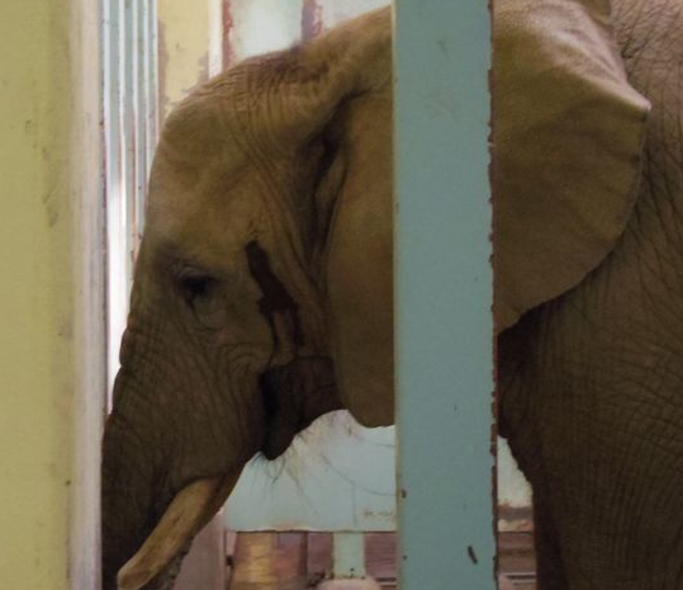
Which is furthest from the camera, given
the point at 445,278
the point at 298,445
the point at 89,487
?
the point at 298,445

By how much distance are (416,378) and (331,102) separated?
123cm

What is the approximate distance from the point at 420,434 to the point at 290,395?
4.56 ft

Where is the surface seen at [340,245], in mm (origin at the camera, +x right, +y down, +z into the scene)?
(-2, -85, 2519)

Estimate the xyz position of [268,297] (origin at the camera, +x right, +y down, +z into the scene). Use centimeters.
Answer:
(-13, 0, 265)

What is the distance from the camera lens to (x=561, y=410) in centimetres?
245

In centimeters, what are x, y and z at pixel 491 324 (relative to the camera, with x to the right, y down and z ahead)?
(14, 3, 138)

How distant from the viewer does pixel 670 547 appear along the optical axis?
8.05ft

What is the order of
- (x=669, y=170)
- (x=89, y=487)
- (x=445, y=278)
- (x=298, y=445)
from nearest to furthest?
(x=445, y=278) → (x=89, y=487) → (x=669, y=170) → (x=298, y=445)

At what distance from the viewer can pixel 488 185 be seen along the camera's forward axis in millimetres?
1378

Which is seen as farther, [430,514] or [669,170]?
[669,170]

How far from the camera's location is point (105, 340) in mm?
3329

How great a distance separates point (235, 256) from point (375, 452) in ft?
8.38

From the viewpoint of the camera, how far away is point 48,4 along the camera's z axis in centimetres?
183

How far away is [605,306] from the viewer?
239 cm

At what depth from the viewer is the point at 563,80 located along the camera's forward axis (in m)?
2.30

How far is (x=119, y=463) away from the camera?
2747mm

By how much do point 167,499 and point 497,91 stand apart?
1001 mm

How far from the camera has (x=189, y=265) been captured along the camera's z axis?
2.61 meters

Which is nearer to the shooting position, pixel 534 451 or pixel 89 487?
pixel 89 487

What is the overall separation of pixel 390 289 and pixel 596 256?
352mm

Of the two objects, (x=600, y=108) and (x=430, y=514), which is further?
(x=600, y=108)

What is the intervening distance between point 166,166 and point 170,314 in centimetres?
27
